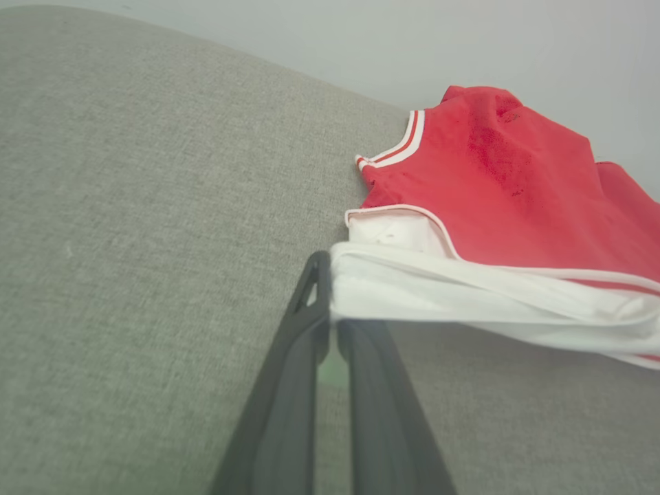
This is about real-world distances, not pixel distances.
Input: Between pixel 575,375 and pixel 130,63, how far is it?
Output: I'd say 36.2 centimetres.
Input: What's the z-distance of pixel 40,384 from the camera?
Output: Roughly 11.8 centimetres.
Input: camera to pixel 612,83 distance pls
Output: I'd say 43.7 centimetres.
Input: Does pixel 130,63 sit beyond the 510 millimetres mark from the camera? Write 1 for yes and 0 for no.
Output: 0
